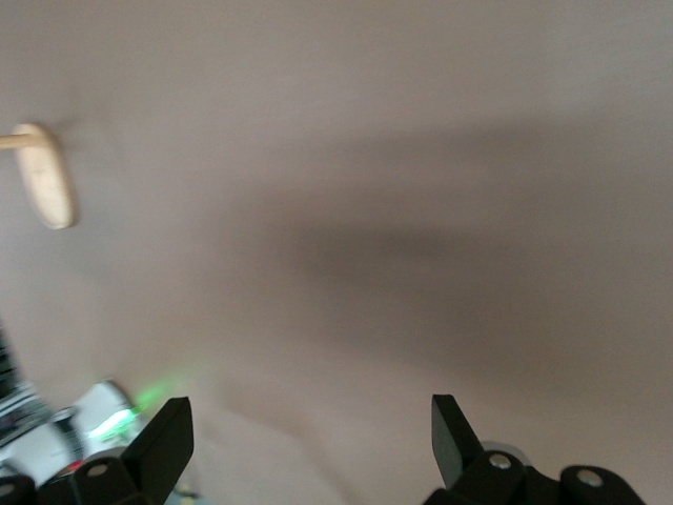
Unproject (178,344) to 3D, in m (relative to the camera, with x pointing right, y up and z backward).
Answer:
(-0.316, -0.177, -0.796)

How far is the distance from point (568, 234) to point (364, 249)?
0.217 m

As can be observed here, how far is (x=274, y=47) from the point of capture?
461mm

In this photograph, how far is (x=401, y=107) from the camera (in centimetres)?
41.0

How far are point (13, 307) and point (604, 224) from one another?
5.072ft

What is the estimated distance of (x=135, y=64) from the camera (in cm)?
59.2

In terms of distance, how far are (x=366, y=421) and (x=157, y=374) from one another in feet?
1.733

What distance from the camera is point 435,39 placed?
1.218ft

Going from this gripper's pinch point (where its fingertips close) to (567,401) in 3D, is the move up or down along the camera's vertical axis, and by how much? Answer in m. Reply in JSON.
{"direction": "down", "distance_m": 0.094}

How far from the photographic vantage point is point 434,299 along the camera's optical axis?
1.518 feet

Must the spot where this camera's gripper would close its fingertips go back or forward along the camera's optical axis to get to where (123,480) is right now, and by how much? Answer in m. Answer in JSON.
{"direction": "back", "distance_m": 0.063}

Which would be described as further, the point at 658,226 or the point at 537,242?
the point at 537,242

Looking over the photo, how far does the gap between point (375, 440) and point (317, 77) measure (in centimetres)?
49.4

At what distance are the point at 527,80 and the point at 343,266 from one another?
0.931 feet

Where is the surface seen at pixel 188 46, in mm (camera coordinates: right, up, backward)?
(-197, 271, -527)

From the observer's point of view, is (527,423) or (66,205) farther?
(66,205)

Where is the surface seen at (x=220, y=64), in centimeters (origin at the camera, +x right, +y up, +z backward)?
(-15.0, 23.9, -51.0)

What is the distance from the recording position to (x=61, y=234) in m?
0.903

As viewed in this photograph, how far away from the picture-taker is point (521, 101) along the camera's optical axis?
0.353 meters

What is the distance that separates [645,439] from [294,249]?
17.04 inches

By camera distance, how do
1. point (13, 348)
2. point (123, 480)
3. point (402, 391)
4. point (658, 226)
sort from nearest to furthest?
point (123, 480), point (658, 226), point (402, 391), point (13, 348)

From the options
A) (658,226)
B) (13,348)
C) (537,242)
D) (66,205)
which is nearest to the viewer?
(658,226)

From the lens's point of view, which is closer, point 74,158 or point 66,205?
point 74,158

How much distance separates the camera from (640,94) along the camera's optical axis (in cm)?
31.0

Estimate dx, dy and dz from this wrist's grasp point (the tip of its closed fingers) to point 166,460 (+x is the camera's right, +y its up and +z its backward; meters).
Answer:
(-0.044, -0.006, 0.035)

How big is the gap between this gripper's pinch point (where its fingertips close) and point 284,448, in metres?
0.636

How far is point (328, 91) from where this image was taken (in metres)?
0.445
